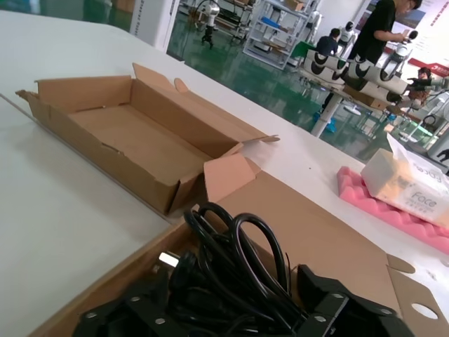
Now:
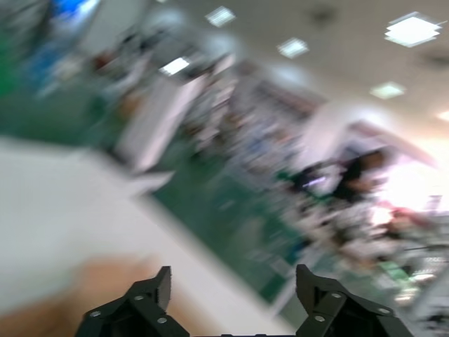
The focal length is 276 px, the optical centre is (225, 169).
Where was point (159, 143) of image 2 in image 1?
[170, 27]
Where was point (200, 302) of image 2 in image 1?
[230, 107]
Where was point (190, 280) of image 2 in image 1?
[219, 97]
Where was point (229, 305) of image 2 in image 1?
[252, 110]
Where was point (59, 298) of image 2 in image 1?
[132, 77]
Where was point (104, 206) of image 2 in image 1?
[139, 55]
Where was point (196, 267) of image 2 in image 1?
[223, 91]
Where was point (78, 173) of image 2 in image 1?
[109, 36]
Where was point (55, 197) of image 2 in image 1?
[100, 48]
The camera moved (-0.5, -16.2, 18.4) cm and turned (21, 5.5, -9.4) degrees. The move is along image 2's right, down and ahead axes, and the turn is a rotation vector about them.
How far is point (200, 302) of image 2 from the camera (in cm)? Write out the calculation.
Same point in image 1: (230, 107)
Lens distortion: small
With the camera's turn undone = (230, 107) rotated by (-21, -5.5, 9.4) degrees = (205, 208)
Shift in y = 208 − 302 = -94 px
Pixels from centre = 208 − 169 = 39 px
Depth = (focal length × move down − pixels from centre × move ahead) / shift = (276 × (-16.2) − 39 × 18.4) / (-94) = (-4471.2 − 717.6) / (-94) = -5188.8 / (-94) = 55.2 cm
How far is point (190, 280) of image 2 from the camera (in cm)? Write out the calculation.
Same point in image 1: (219, 97)
Lens distortion: small
With the camera's turn undone = (219, 97) rotated by (-21, -5.5, 9.4) degrees = (196, 197)
Shift in y = 197 − 280 = -83 px
Pixels from centre = 197 − 169 = 28 px
Depth = (focal length × move down − pixels from centre × move ahead) / shift = (276 × (-16.2) − 28 × 18.4) / (-83) = (-4471.2 − 515.2) / (-83) = -4986.4 / (-83) = 60.1 cm
